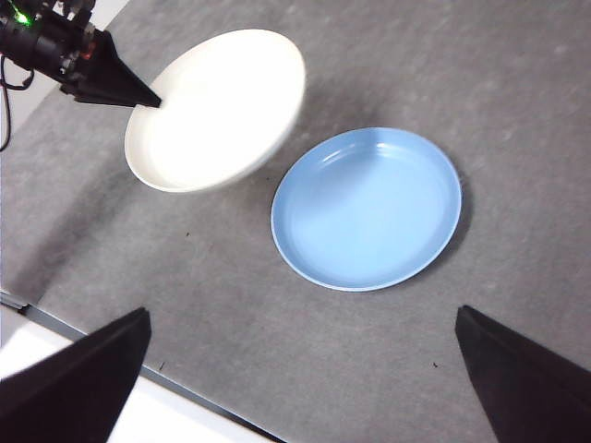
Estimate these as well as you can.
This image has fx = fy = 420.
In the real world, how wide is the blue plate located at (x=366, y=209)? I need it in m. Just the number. 0.20
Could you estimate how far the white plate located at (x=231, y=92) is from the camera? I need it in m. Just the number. 0.44
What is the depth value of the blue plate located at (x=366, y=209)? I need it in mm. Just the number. 452
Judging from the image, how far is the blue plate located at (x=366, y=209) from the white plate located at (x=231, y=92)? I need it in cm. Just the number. 19
